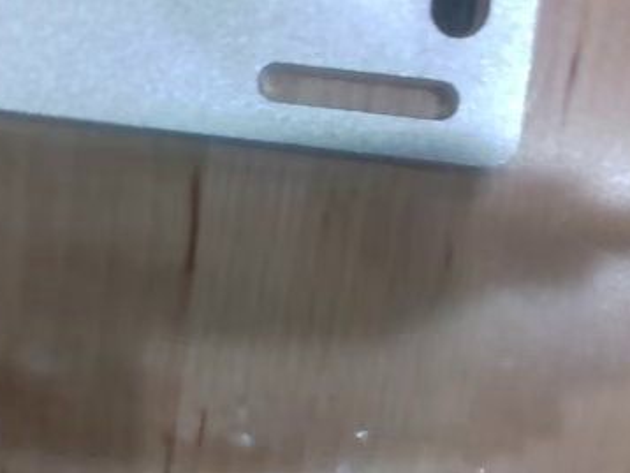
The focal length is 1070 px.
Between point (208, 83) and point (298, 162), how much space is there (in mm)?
20

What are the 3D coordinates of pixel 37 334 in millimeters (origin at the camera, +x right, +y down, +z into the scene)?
(-48, 17, 182)

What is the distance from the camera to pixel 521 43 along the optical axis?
0.576 ft

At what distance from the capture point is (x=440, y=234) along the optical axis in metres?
0.181

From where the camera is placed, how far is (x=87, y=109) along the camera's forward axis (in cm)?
17.8

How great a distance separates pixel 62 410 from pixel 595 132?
10.1cm

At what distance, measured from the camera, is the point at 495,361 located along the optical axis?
18.2 centimetres

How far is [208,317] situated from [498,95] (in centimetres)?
6.0

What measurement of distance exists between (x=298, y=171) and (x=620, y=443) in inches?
2.80

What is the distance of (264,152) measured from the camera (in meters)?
0.181

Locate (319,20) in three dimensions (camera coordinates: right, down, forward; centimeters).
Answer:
(0.1, -3.5, 17.7)

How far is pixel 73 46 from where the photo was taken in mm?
178

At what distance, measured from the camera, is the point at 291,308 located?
18.2 centimetres

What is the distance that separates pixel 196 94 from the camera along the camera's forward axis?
17.8cm
